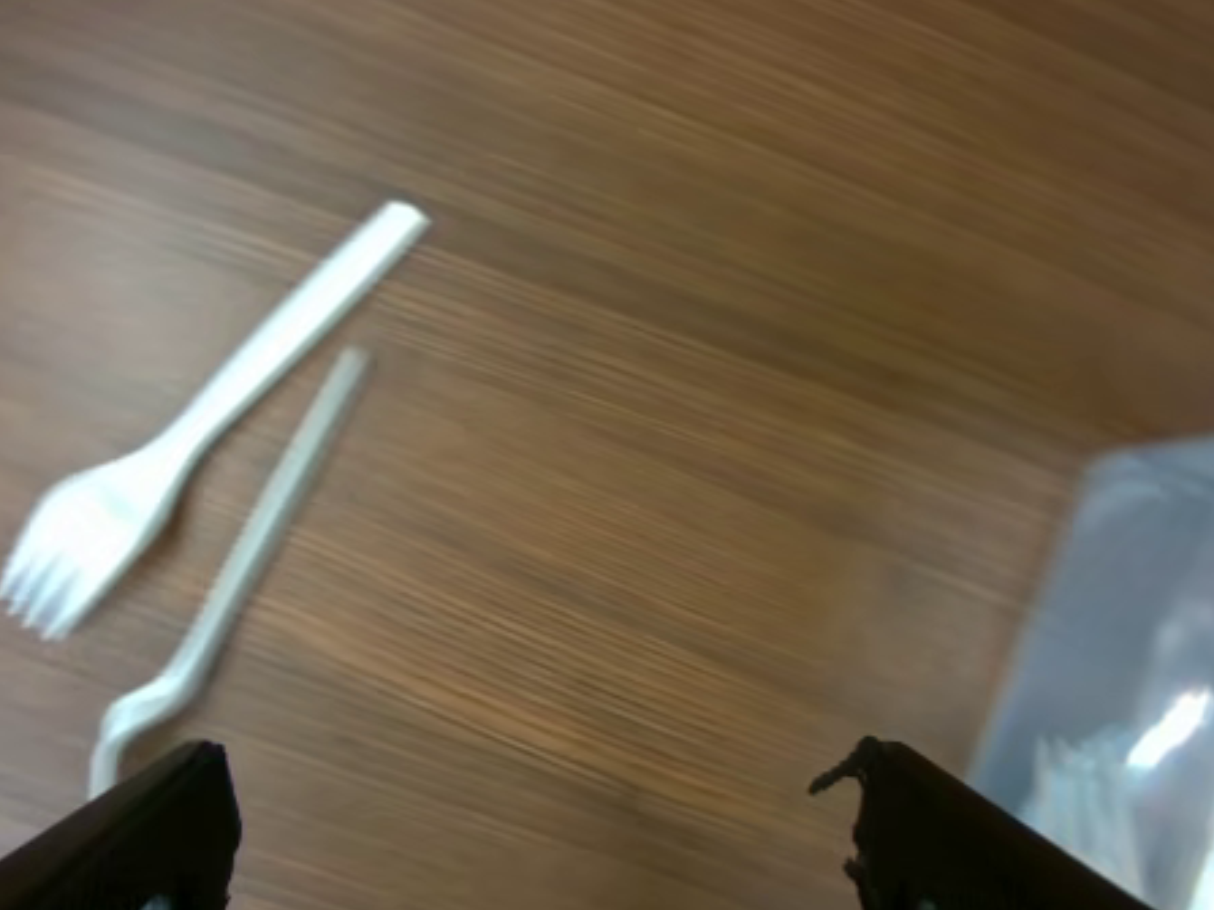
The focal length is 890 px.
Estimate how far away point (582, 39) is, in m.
0.282
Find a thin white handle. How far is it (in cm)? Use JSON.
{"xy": [313, 308], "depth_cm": 26.9}
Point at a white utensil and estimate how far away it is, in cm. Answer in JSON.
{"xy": [167, 691], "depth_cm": 25.9}
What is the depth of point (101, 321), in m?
0.266
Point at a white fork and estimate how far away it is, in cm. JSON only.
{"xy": [101, 512], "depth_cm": 25.0}
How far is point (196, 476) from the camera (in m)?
0.266
